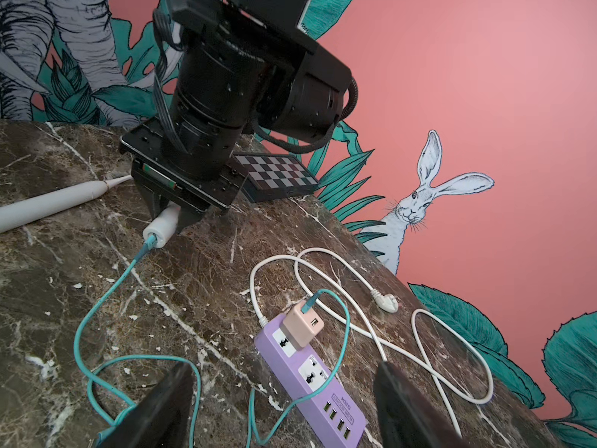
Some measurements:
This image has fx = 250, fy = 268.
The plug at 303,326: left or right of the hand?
Right.
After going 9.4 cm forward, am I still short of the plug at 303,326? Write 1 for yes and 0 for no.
1
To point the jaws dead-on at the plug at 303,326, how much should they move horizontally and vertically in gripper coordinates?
Right 2.4 cm, down 14.6 cm.
